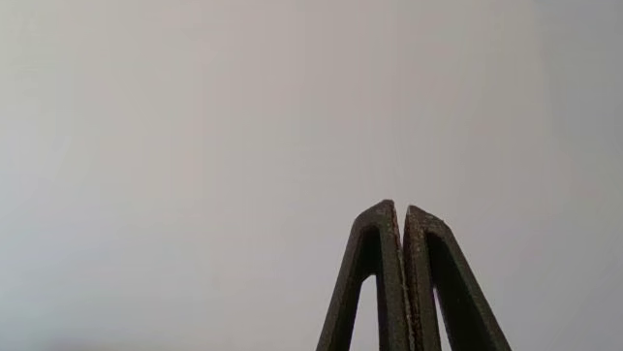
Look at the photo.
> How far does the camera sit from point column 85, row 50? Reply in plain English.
About 580 millimeters.
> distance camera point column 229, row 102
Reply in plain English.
Roughly 595 millimeters from the viewpoint.
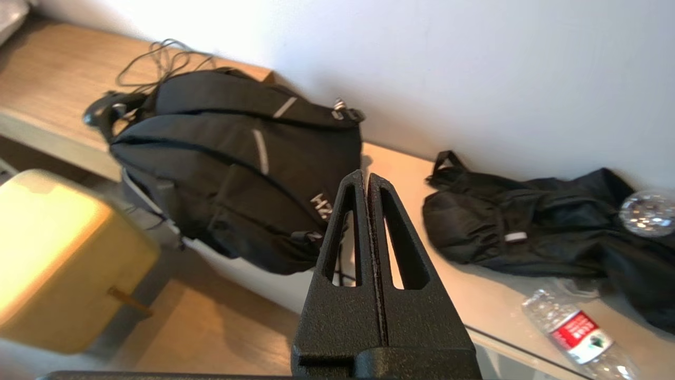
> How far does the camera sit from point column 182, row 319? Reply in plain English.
About 1226 millimeters.
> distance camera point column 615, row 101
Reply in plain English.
Roughly 524 millimeters from the viewpoint.
